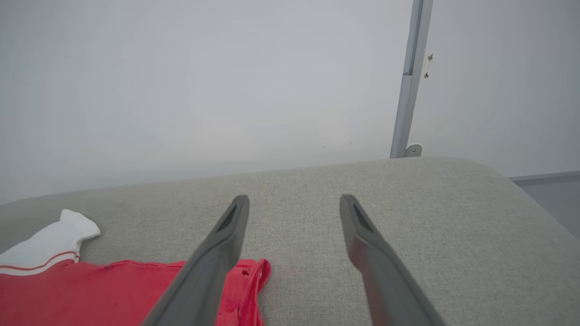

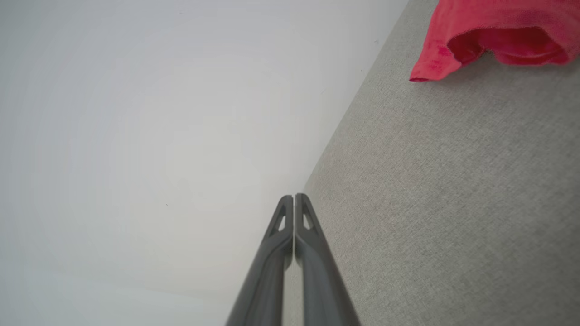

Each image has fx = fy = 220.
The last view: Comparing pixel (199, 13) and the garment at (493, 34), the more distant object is pixel (199, 13).
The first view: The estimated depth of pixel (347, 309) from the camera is 20.7cm.
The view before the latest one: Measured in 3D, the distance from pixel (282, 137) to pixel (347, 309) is 39.4cm.
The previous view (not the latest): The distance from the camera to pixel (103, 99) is 48.0cm.
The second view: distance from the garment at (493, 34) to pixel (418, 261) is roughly 16.4cm
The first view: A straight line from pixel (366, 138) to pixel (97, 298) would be 54.4cm long.
